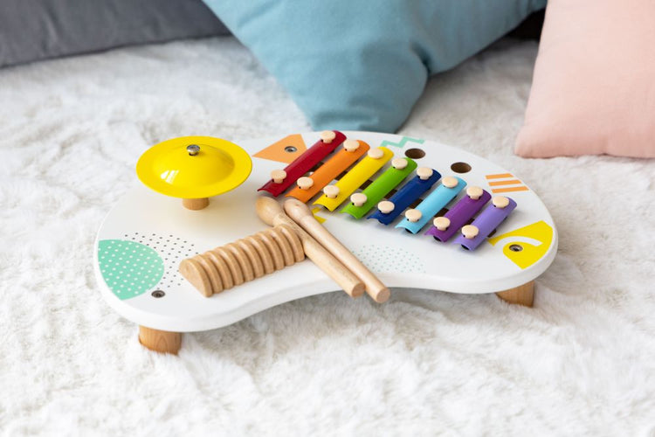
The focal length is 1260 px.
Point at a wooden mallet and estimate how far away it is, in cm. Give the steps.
Location: (311, 246)
Edges: (258, 198), (362, 294)
Size in the image = √((362 − 258)² + (294 − 198)²) = 142 px
True size ≈ 12.9 cm
Depth = focal length × true size / size in the image = 1260 × 12.9 / 142 = 114.5 cm
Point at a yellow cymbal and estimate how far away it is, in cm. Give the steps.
Location: (194, 167)
Edges: (136, 169), (251, 164)
Size in the image = √((251 − 136)² + (169 − 164)²) = 115 px
True size ≈ 10.7 cm
Depth = focal length × true size / size in the image = 1260 × 10.7 / 115 = 117.2 cm
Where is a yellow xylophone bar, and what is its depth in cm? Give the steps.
Location: (355, 177)
Edges: (321, 204), (389, 149)
Size in the image = √((389 − 321)² + (204 − 149)²) = 87 px
True size ≈ 8.6 cm
Depth = focal length × true size / size in the image = 1260 × 8.6 / 87 = 124.6 cm
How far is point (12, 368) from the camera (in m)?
1.131
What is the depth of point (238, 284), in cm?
113.3
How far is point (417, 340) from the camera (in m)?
1.165
